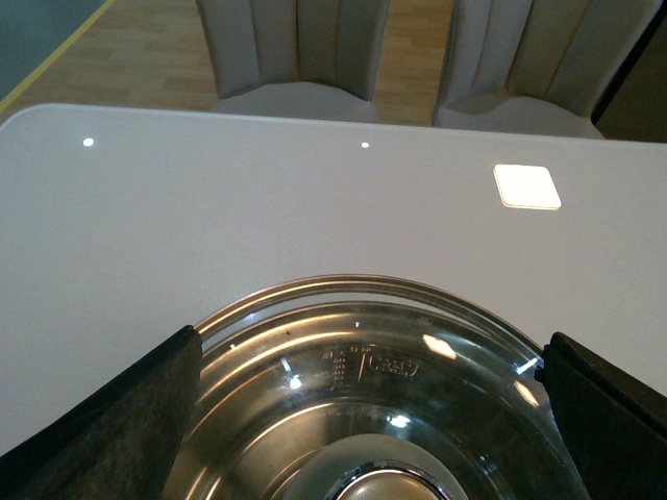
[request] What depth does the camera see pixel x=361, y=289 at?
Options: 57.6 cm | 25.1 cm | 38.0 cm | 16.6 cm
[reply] 25.1 cm
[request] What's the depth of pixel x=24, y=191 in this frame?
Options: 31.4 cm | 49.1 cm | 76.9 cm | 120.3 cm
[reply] 49.1 cm
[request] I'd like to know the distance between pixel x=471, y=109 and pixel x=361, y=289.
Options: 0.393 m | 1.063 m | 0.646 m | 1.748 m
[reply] 1.063 m
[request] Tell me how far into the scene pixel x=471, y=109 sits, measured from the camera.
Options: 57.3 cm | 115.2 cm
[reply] 115.2 cm
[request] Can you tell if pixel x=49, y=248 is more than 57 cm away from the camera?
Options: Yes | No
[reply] No
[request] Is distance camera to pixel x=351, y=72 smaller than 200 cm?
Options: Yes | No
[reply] Yes
